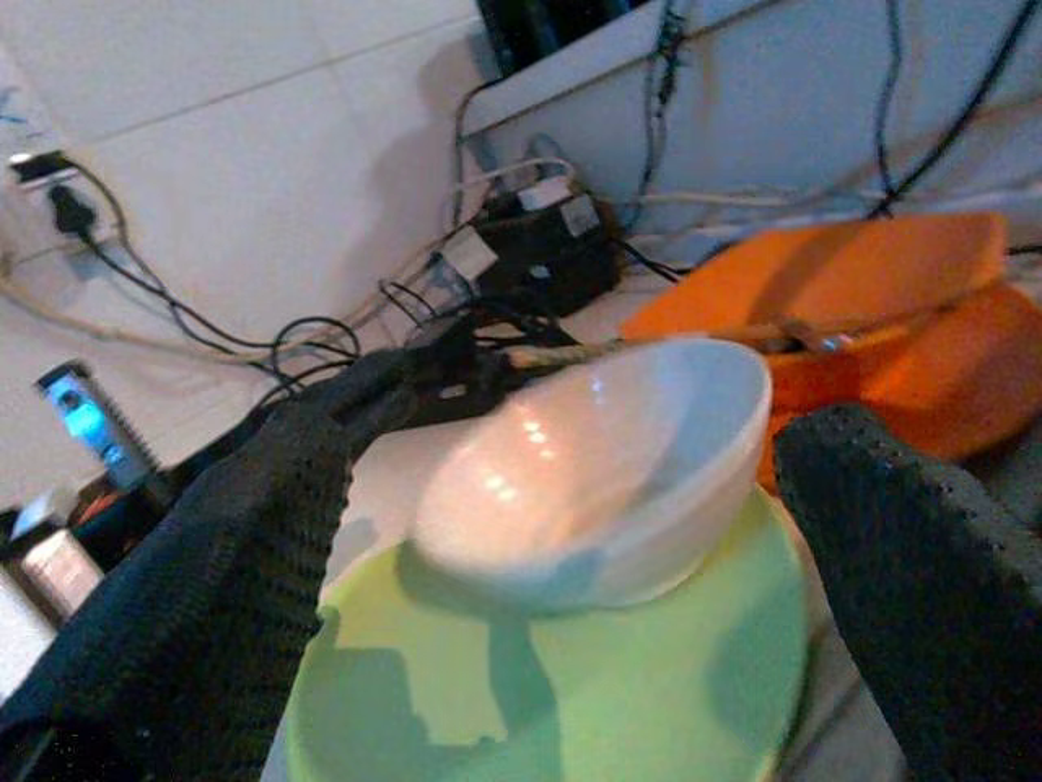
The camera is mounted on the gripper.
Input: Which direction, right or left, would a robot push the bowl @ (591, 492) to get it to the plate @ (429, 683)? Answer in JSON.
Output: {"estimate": "left"}
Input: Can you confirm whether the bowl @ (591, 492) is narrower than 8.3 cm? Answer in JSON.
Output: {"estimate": false}
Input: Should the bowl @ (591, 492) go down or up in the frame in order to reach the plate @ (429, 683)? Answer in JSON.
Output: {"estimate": "down"}
